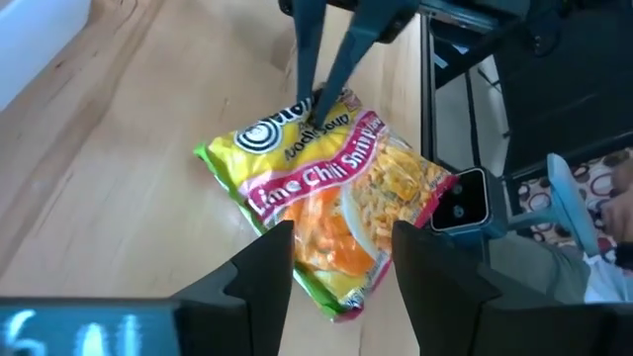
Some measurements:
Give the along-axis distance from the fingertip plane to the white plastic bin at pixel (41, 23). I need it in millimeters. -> 38 millimeters
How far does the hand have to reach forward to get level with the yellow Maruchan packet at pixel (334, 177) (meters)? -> 0.056 meters
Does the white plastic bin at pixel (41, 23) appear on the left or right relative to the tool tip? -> left
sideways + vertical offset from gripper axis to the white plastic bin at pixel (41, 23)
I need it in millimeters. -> 116 millimeters to the left, 71 millimeters up
